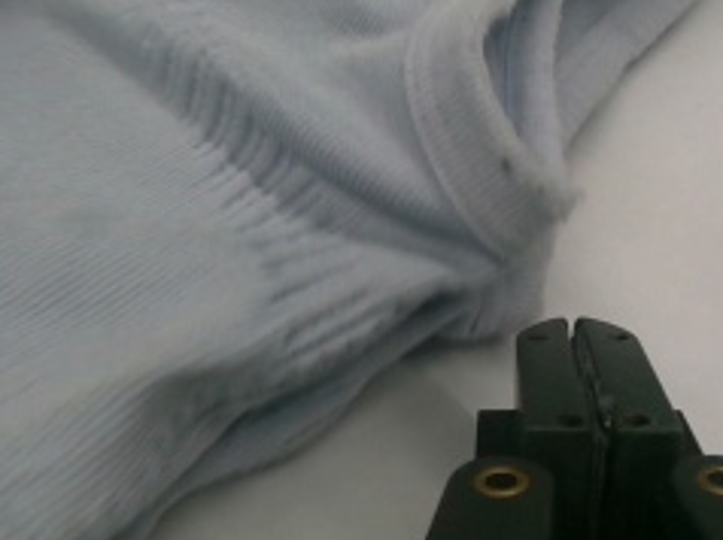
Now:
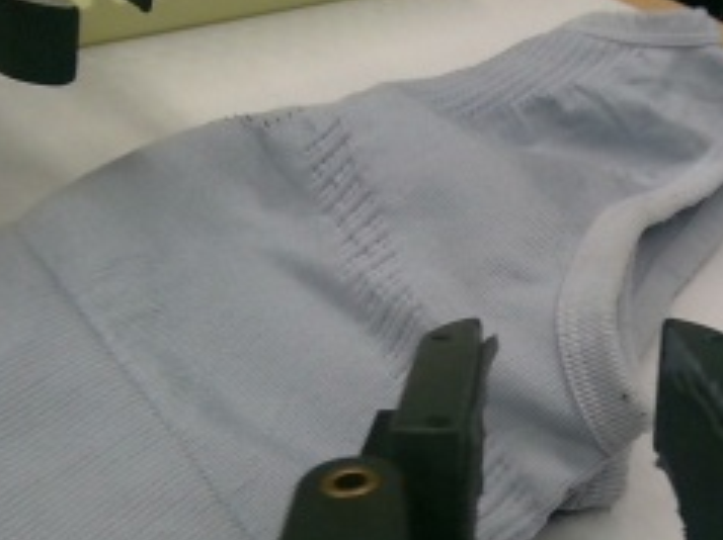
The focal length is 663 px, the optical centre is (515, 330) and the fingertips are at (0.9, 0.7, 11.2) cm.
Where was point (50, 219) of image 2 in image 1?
out of view
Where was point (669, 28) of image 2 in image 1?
out of view
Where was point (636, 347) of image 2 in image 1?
[563, 117]
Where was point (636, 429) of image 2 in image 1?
[536, 214]
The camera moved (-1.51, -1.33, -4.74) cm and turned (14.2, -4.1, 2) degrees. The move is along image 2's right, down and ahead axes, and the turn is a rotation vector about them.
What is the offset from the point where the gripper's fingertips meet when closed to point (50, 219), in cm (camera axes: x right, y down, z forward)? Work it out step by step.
Match in image 1: out of view, so can't triangulate
Depth ≈ 17.0 cm
Right of the camera ≈ -12.1 cm
Down from the camera ≈ -2.9 cm
Offset = (right, down, depth) − fingertips = (-12.1, -2.9, 17.0) − (0.9, 0.7, 11.2) = (-13.0, -3.6, 5.8) cm
Between the fingers? no
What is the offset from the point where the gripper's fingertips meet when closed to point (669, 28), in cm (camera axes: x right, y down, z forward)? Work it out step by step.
Match in image 1: out of view, so can't triangulate
Depth ≈ 24.6 cm
Right of the camera = (x − centre x) × depth / focal length = (669 − 515) × 24.6 / 663 = 5.7 cm
Down from the camera = (y − centre y) × depth / focal length = (28 − 330) × 24.6 / 663 = -11.2 cm
Offset = (right, down, depth) − fingertips = (5.7, -11.2, 24.6) − (0.9, 0.7, 11.2) = (4.8, -11.9, 13.4) cm
Between the fingers? no
